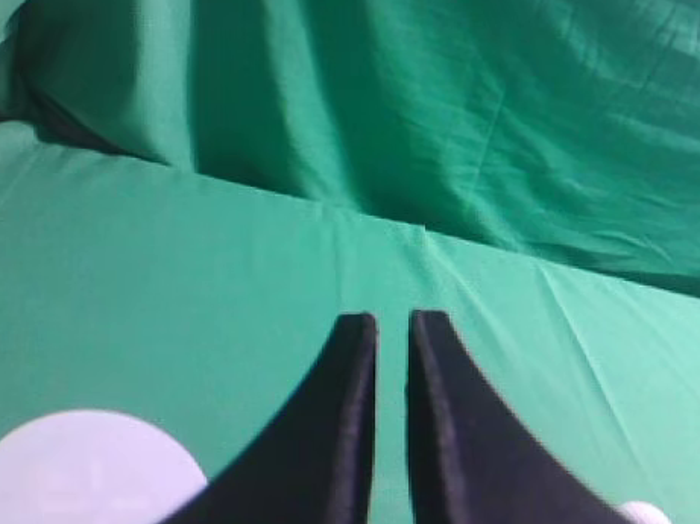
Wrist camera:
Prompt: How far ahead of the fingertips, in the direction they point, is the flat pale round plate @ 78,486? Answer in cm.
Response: roughly 18.9cm

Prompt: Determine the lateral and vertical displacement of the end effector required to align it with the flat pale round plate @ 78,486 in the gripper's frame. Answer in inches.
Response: left: 6.1in, then down: 8.1in

